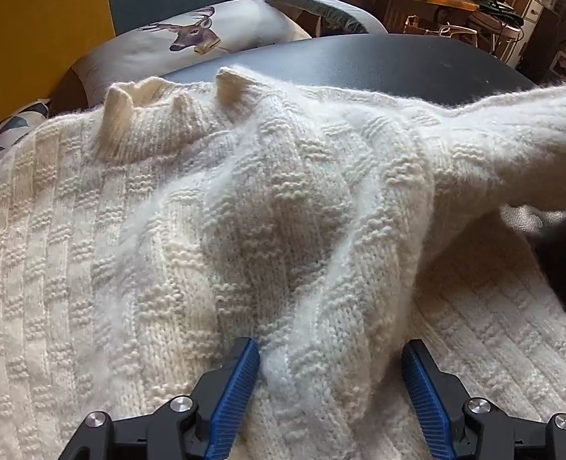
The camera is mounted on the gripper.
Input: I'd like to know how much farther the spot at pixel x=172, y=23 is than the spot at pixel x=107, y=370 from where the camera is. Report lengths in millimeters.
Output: It's 427 mm deeper.
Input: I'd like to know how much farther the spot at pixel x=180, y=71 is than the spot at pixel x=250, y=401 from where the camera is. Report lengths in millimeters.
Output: It's 200 mm deeper.
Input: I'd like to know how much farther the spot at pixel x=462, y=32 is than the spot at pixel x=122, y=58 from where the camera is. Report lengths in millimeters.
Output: It's 316 mm deeper.
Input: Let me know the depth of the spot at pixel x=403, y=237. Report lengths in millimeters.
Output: It's roughly 93 mm from the lens.
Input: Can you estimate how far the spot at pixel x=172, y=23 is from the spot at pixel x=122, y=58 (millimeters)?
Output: roughly 135 mm
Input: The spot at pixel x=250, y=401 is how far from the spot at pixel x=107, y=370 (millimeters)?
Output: Estimated: 61 mm.
